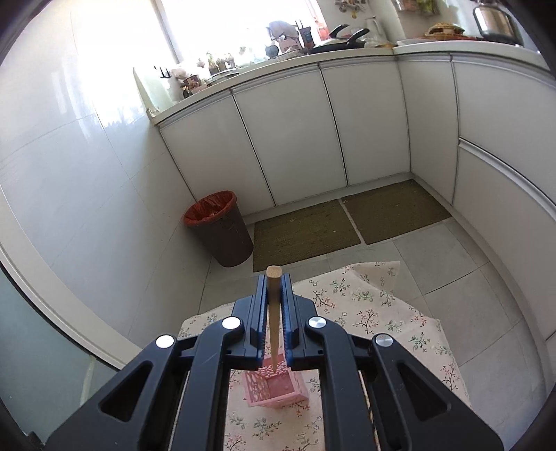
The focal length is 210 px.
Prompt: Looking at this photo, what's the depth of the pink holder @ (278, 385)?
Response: approx. 12.3 inches

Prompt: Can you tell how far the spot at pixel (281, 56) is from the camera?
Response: approx. 40.5 inches

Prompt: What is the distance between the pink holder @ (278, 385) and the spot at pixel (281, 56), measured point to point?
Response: approx. 61.2 inches

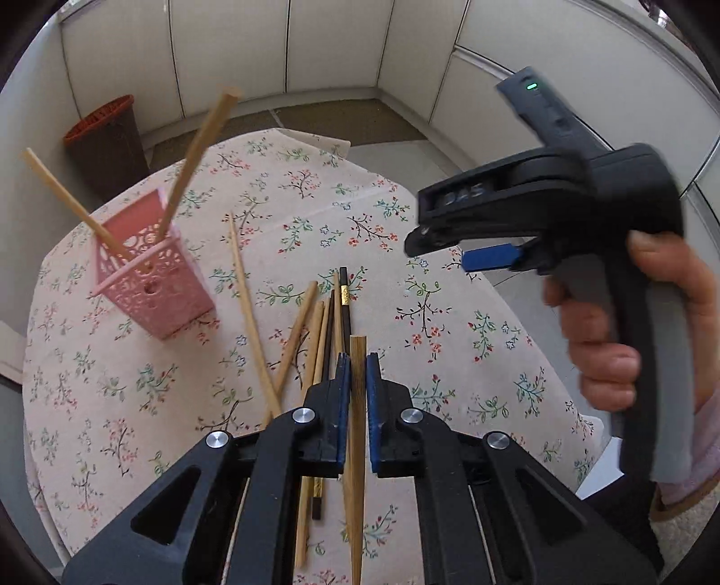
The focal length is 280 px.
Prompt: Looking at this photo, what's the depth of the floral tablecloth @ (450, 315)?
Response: approx. 10.2 inches

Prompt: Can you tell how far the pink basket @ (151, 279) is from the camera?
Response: approx. 6.0 inches

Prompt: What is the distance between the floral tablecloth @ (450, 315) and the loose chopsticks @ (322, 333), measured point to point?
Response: approx. 4.8 inches

